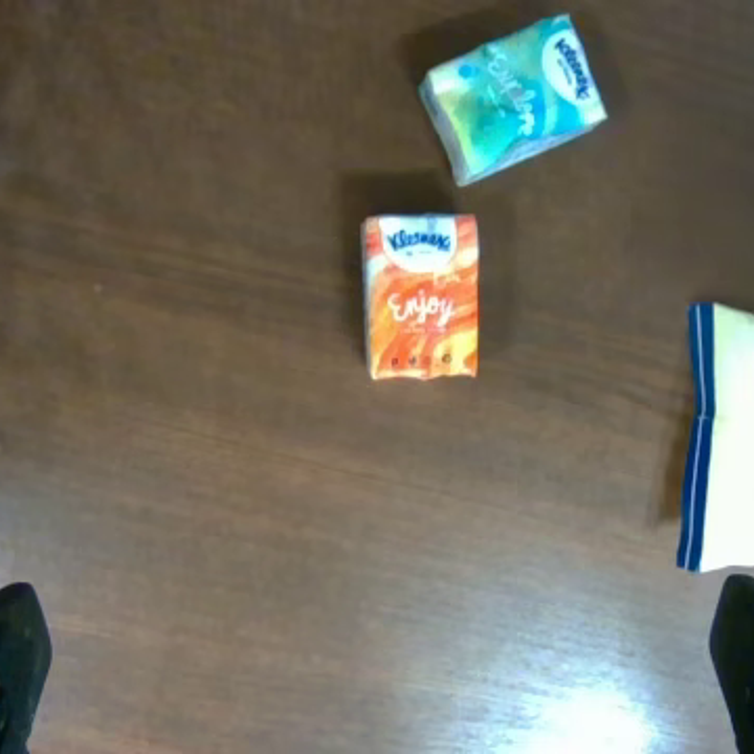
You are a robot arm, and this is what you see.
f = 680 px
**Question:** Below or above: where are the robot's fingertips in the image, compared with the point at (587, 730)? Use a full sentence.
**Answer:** The robot's fingertips appear above the point at (587, 730) in the image.

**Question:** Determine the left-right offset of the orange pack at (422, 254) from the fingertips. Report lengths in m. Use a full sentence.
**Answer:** Lining my fingers up with the orange pack at (422, 254) takes a sideways move of 0.016 m right.

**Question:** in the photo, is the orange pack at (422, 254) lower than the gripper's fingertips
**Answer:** No.

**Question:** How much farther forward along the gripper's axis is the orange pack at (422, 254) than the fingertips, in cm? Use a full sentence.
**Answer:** The approach-axis offset between the TCP and the orange pack at (422, 254) is 23.0 cm.

